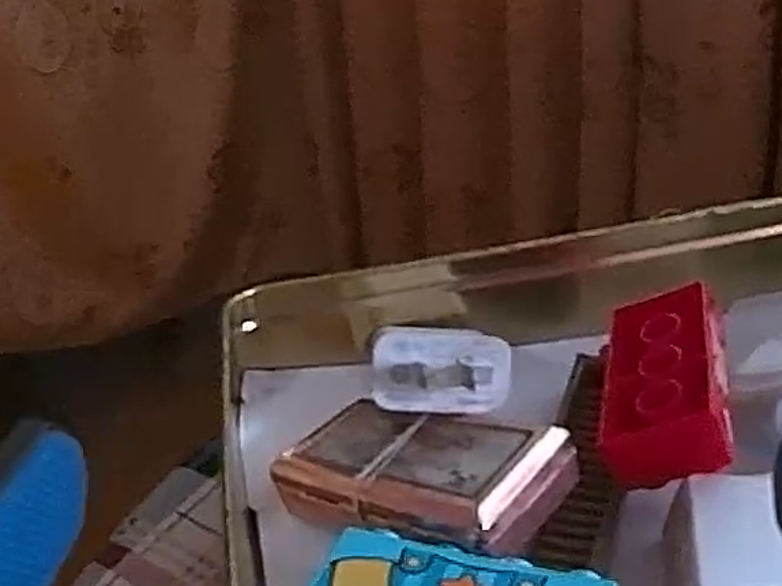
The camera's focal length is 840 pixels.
pixel of the red brick: (669, 384)
pink card pack (x, y): (424, 473)
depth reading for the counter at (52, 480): Counter not visible
